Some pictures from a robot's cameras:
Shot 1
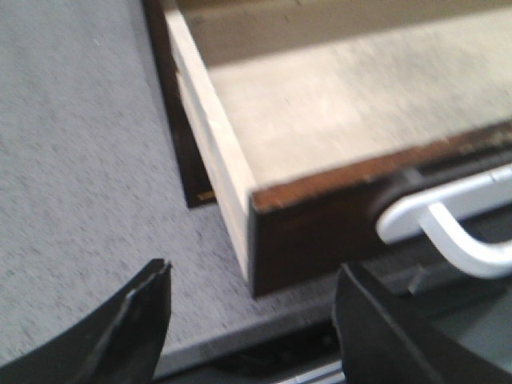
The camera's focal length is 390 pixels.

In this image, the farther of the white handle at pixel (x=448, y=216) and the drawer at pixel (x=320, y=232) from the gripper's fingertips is the white handle.
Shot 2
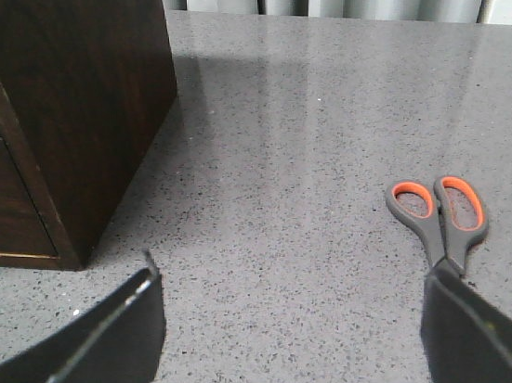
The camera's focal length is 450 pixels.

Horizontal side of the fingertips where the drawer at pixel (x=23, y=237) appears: left
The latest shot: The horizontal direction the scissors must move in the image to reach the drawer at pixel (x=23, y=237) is left.
